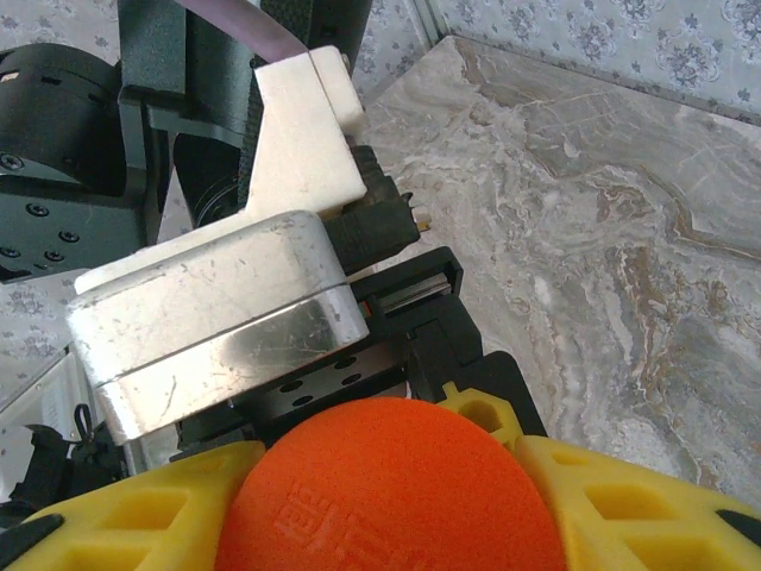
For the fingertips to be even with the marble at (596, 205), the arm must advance 38.6 cm.
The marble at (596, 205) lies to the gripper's right.
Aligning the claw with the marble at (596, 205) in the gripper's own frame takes 21.7 cm to the right and 5.3 cm down.
